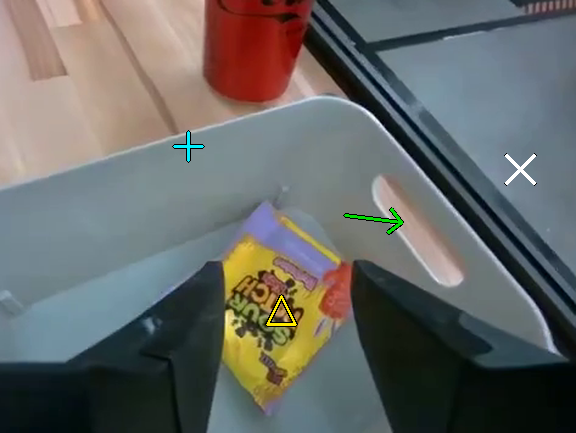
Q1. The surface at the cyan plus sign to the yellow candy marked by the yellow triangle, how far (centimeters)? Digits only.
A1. 9.2

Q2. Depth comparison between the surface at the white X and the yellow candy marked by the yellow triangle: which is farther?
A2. surface at the white X

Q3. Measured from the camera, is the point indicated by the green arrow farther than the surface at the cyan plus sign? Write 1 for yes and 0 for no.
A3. 1

